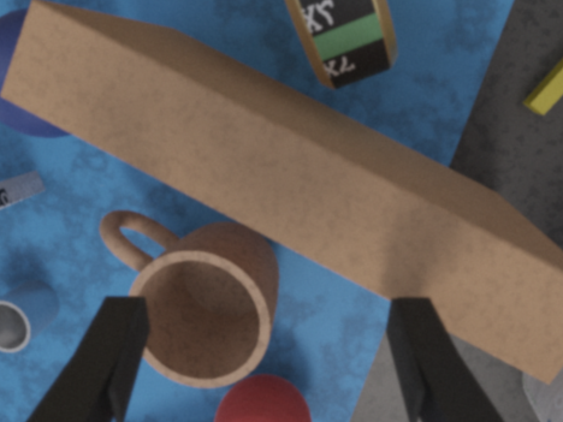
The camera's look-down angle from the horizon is 71 deg.
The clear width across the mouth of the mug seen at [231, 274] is 6.3 centimeters.
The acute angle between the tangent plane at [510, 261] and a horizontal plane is 0 deg.
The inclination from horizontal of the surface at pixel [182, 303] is 83 deg.
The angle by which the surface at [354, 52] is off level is 46 deg.
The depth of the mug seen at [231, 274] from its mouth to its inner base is 5.7 centimeters.
